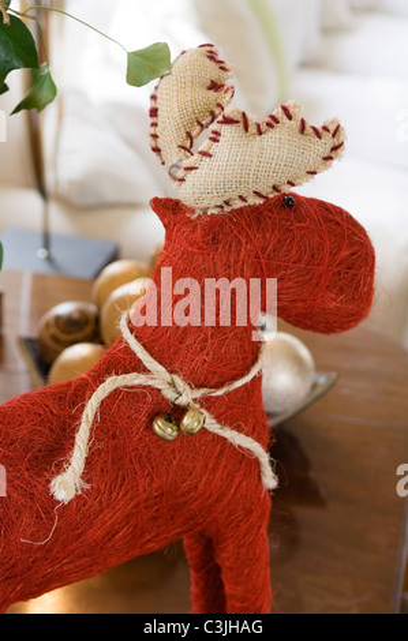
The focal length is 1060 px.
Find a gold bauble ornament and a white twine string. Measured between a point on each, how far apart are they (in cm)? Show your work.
Gold bauble ornament: at (120, 307), depth ≈ 77.9 cm
White twine string: at (173, 396), depth ≈ 55.3 cm
Offset across the image ≈ 6.7 cm
Depth offset = 77.9 − 55.3 = 22.6 cm
Distance = √(offset across the image² + depth offset²) = √(6.7² + 22.6²) = 23.6 cm
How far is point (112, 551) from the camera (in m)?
0.57
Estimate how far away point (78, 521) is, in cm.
54.4
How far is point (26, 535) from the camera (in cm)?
52.9
